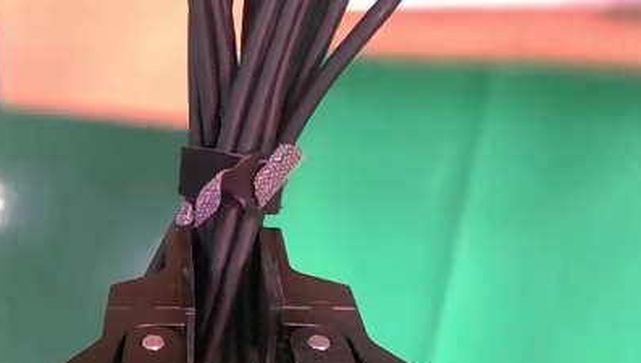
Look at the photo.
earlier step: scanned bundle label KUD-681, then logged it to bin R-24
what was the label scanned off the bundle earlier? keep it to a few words it was KUD-681
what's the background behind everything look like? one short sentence it's a blurry backdrop that's mostly green, with an orange band near the top.
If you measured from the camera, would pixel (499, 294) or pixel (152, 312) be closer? Pixel (152, 312)
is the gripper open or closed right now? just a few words partly closed, around the bundle
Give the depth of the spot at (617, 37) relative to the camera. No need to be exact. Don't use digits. Eleven inches
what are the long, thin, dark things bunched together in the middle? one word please cables
